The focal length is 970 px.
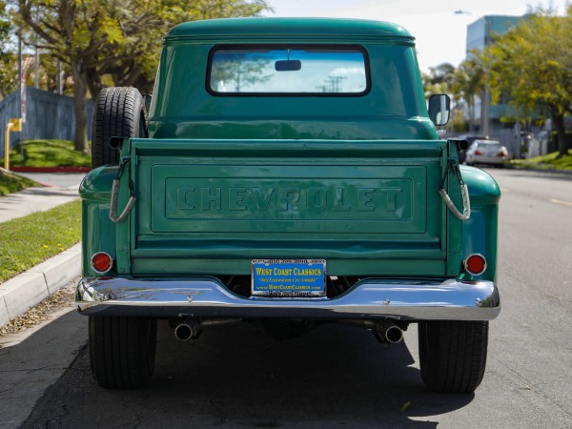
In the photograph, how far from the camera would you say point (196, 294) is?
4.66 m

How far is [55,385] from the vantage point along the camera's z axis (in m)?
5.52

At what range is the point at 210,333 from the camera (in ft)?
23.4

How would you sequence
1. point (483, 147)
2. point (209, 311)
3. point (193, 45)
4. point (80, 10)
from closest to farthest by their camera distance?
point (209, 311) < point (193, 45) < point (80, 10) < point (483, 147)

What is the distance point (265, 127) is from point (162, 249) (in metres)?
1.80

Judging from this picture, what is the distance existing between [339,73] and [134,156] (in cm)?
225

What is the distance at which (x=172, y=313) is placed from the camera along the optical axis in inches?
185

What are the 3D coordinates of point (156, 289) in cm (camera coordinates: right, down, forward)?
(-62, 36, 468)

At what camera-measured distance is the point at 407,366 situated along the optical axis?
6102 millimetres

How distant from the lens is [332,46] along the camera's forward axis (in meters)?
6.60

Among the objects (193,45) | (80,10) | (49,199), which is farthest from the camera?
(80,10)

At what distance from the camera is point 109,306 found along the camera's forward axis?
15.4 ft

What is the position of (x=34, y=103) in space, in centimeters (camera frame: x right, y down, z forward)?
(-991, -438, 3825)

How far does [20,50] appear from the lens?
3316 centimetres

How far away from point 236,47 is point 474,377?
2813mm

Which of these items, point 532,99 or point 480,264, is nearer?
point 480,264

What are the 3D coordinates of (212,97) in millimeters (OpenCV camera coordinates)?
(-496, -783, 6504)

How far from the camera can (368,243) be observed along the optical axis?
4863 mm

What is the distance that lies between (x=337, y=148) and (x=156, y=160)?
35.3 inches

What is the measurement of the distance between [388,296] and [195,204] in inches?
41.6

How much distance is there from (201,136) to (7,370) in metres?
1.92

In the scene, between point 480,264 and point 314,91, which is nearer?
point 480,264

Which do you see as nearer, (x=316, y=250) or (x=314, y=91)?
(x=316, y=250)
